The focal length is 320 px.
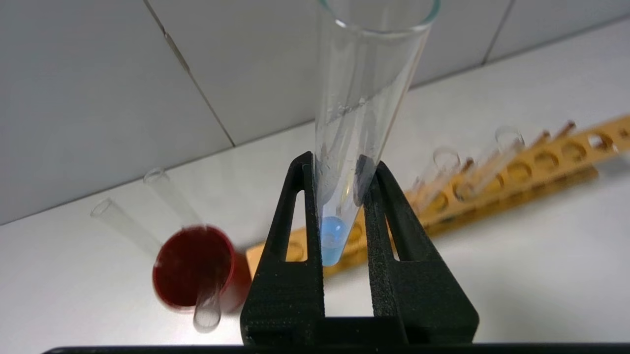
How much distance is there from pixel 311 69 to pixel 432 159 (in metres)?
0.197

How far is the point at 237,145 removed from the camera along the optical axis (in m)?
0.471

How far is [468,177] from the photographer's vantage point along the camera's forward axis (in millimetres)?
312

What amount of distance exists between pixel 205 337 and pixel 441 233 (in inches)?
11.62

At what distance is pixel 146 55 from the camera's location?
31.1cm

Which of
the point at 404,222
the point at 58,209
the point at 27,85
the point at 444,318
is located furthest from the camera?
the point at 58,209

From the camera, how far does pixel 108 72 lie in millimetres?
314

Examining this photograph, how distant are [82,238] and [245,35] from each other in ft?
1.173

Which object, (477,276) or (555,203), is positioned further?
(555,203)

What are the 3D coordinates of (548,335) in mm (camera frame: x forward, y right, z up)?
(315, 237, -161)

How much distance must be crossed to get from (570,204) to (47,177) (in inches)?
25.70

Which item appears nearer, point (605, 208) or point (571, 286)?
point (571, 286)

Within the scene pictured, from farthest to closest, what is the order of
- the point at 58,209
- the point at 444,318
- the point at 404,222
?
the point at 58,209, the point at 404,222, the point at 444,318

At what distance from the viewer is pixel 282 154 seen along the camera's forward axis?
0.453m

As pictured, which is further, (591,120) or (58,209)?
(58,209)

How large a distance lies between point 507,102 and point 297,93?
29.7cm

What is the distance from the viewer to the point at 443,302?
0.228ft

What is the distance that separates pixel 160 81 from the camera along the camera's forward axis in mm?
340

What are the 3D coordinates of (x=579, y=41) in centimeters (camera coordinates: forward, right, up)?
(48.2, 41.0, 20.4)

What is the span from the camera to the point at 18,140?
0.350 metres

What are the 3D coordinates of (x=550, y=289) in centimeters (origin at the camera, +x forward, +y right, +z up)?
(33.3, 25.3, -12.2)

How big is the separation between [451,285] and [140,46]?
0.337 metres

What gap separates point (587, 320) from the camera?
1.038 feet
